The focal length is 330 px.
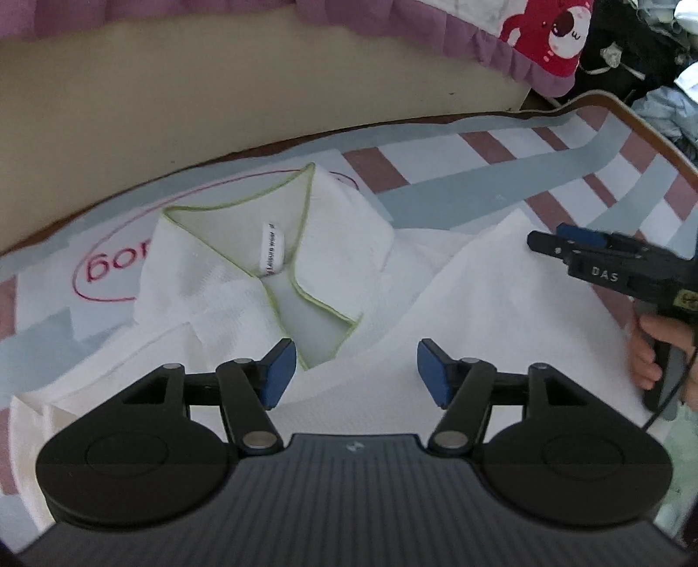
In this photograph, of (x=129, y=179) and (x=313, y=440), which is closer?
(x=313, y=440)

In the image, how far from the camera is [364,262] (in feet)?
0.80

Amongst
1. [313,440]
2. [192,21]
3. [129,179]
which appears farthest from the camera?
[129,179]

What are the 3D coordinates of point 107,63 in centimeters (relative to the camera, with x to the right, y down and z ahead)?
(-19.3, -16.9, 16.3)

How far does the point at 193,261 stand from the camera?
0.21 meters

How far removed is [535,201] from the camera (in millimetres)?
383

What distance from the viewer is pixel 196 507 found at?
0.04 metres

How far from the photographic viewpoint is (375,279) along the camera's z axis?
23.8cm

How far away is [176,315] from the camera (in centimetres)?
19.7

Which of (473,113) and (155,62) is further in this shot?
(473,113)

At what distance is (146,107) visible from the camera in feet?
0.72

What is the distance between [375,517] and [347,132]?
0.40m

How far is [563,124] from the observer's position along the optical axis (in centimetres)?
55.6

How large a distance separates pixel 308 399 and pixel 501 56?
46.0cm

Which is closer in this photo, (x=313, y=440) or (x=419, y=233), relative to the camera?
(x=313, y=440)

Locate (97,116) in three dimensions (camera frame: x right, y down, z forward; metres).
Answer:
(-0.218, -0.138, 0.193)

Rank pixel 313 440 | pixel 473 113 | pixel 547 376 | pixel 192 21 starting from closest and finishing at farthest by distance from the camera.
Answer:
pixel 313 440 → pixel 547 376 → pixel 192 21 → pixel 473 113

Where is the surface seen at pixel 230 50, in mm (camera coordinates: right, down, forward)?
(-102, -193, 219)

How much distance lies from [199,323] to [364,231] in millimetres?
140

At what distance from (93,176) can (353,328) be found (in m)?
0.28

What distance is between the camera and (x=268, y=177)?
0.31 metres

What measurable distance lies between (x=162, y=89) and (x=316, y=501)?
0.996ft

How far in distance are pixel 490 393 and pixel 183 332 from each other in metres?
0.18
